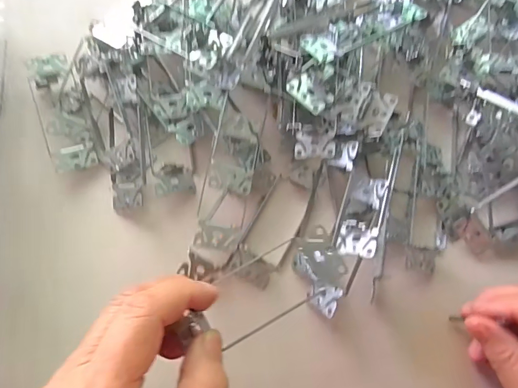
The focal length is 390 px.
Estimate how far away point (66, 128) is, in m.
0.32
